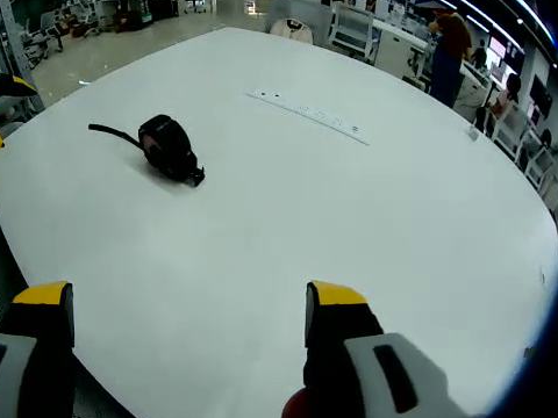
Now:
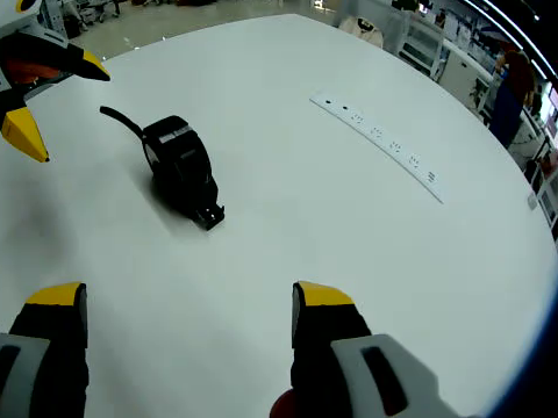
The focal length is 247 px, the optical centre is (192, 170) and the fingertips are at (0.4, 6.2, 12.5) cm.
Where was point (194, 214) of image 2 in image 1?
[184, 177]
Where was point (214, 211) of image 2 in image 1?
[197, 173]
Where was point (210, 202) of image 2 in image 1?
[193, 167]
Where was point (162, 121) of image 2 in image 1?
[152, 119]
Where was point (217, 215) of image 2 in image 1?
[200, 175]
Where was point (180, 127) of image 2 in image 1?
[166, 120]
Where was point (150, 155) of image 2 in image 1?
[147, 142]
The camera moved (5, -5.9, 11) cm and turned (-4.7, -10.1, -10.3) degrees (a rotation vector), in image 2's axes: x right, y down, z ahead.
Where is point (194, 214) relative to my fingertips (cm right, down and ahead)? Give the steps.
Same point in image 1: (184, 177)
Lens distortion: small
With the camera's turn undone = (184, 177) rotated by (4.7, 10.1, 10.3) degrees = (228, 159)
Parallax in y = 159 - 214 = -55 px
Pixels from centre = 159 - 170 = -11 px
Depth = (focal length * move down - pixels from centre * move ahead) / parallax = (247 * (-5.9) - (-11) * 11) / (-55) = (-1457.3 - (-121)) / (-55) = -1336.3 / (-55) = 24.3 cm
Right of the camera = (x - centre x) * depth / focal length = (194 - 192) * 24.3 / 247 = 0.2 cm
Down from the camera = (y - centre y) * depth / focal length = (214 - 170) * 24.3 / 247 = 4.3 cm
From the fingertips = (right, down, depth) - fingertips = (0.2, 4.3, 24.3) - (0.4, 6.2, 12.5) = (-0.2, -1.9, 11.8) cm
Between the fingers? no
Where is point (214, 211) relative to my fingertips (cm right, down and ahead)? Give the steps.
Same point in image 1: (197, 173)
Lens distortion: small
With the camera's turn undone = (197, 173) rotated by (4.7, 10.1, 10.3) degrees = (242, 157)
Parallax in y = 157 - 211 = -54 px
Pixels from centre = 157 - 170 = -13 px
Depth = (focal length * move down - pixels from centre * move ahead) / parallax = (247 * (-5.9) - (-13) * 11) / (-54) = (-1457.3 - (-143)) / (-54) = -1314.3 / (-54) = 24.3 cm
Right of the camera = (x - centre x) * depth / focal length = (214 - 192) * 24.3 / 247 = 2.2 cm
Down from the camera = (y - centre y) * depth / focal length = (211 - 170) * 24.3 / 247 = 4.0 cm
From the fingertips = (right, down, depth) - fingertips = (2.2, 4.0, 24.3) - (0.4, 6.2, 12.5) = (1.8, -2.2, 11.8) cm
Between the fingers? no
